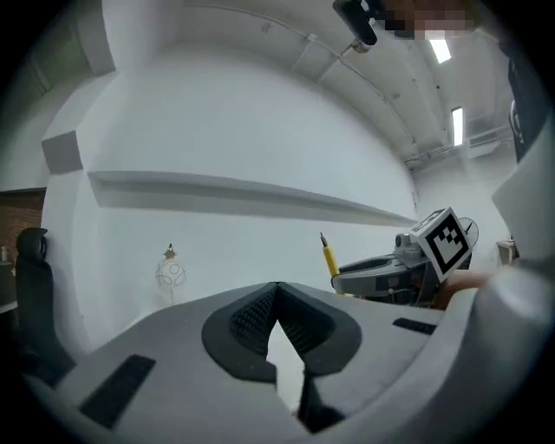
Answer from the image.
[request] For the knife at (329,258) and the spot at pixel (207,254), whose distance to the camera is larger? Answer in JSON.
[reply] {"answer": "spot at pixel (207,254)"}
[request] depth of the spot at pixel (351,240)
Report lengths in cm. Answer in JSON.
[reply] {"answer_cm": 108}
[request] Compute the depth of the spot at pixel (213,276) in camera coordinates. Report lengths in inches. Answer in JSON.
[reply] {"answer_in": 24}
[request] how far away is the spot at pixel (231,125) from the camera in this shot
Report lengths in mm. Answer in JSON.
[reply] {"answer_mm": 579}
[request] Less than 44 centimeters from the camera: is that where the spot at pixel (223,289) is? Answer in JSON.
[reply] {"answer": false}
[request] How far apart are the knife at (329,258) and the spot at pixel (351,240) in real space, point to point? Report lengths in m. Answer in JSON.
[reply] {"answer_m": 1.07}
